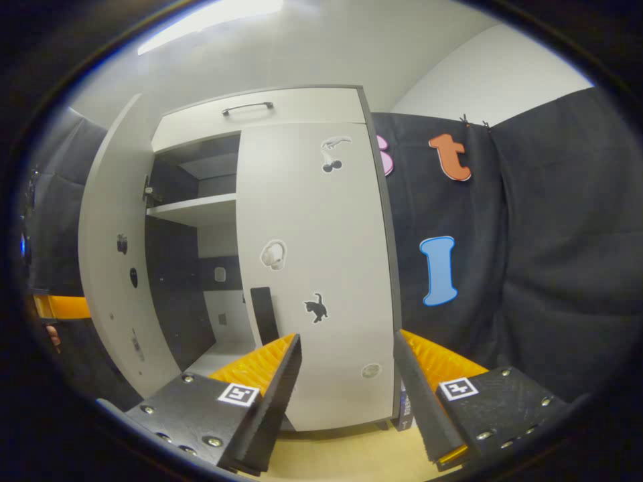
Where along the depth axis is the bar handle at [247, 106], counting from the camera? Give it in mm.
about 375 mm
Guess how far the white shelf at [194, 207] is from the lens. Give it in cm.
about 39.4 cm
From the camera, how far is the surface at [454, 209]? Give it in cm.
about 74.6 cm
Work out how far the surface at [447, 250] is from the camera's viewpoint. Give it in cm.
about 75.3 cm
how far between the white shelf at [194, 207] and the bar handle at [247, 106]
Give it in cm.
about 27.7 cm
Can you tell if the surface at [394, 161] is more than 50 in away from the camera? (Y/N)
N
